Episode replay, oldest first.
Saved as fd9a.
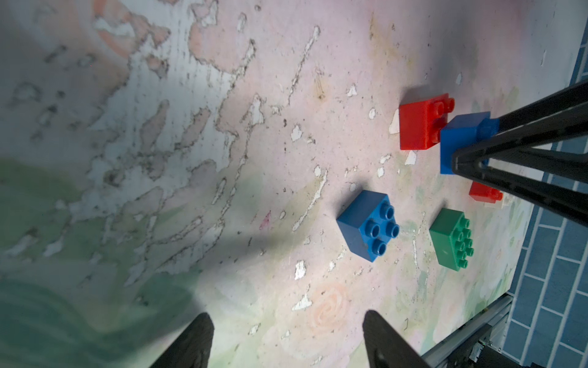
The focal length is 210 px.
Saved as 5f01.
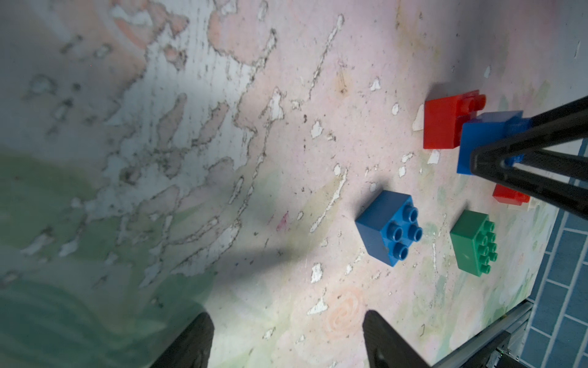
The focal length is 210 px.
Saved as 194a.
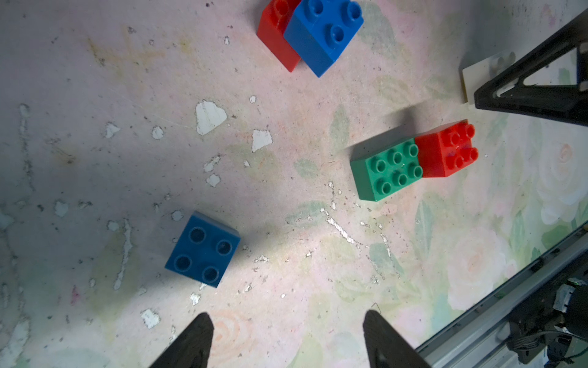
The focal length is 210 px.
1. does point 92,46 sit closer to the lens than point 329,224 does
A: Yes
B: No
A
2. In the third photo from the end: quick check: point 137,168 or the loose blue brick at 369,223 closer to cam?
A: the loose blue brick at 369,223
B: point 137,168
B
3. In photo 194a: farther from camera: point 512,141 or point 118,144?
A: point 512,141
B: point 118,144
A
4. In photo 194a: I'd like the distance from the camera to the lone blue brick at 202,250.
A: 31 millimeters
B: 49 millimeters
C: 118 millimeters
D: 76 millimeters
C
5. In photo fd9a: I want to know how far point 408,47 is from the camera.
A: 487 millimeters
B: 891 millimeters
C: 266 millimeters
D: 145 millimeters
D
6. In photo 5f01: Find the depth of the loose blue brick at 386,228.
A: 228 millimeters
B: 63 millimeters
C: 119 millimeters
C
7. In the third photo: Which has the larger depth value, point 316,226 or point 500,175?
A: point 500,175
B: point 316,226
A
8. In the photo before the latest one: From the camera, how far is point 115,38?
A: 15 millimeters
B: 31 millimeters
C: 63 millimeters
C
